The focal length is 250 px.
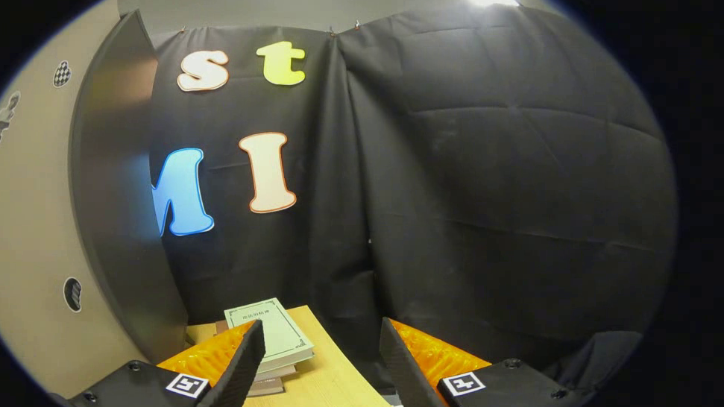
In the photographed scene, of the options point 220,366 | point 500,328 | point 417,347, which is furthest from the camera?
point 500,328

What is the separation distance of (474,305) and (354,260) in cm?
45.3

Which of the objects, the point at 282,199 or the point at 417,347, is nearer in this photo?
the point at 417,347

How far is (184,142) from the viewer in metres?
0.557

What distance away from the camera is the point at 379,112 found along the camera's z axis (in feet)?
2.646

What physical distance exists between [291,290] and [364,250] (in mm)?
311

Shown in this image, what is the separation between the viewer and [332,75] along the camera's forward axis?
0.854 meters

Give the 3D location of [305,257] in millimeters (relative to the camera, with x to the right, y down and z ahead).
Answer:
(-196, 215, 804)

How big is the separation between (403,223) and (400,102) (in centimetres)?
45.9

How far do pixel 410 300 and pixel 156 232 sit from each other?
78.1cm

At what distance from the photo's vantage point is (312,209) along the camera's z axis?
812mm

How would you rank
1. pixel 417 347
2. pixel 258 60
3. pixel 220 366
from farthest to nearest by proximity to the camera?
pixel 258 60 > pixel 417 347 > pixel 220 366

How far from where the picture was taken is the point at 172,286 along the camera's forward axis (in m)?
0.405

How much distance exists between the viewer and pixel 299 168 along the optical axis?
2.619 ft

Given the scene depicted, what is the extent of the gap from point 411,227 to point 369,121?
44.7 centimetres

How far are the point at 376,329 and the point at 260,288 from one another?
0.504 metres

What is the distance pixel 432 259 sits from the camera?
0.699 m

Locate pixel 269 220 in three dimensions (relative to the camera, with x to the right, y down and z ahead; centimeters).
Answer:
(-29.7, 5.9, 73.0)

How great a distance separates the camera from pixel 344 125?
2.826 ft

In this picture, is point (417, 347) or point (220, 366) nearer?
point (220, 366)

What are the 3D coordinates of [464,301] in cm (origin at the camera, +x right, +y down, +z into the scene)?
(32.3, 32.0, 62.3)

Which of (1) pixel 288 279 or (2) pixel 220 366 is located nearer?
(2) pixel 220 366

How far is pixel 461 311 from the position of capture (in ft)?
2.052
